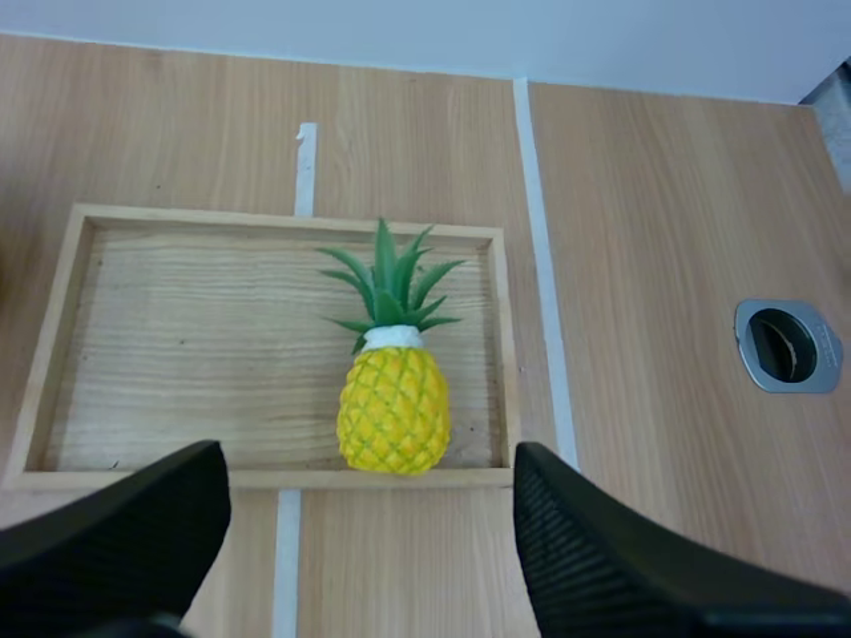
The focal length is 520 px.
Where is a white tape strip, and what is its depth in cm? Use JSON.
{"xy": [565, 437], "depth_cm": 31.7}
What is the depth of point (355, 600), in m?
0.271
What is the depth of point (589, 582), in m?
0.073
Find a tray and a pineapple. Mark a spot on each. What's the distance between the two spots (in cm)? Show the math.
Tray: pixel (188, 335), depth ≈ 29.6 cm
Pineapple: pixel (394, 425), depth ≈ 24.0 cm
Offset across the image ≈ 13.0 cm
Depth offset = 29.6 - 24.0 = 5.6 cm
Total distance = √(offset across the image² + depth offset²) = √(13.0² + 5.6²) = 14.2 cm
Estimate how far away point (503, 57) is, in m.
0.392
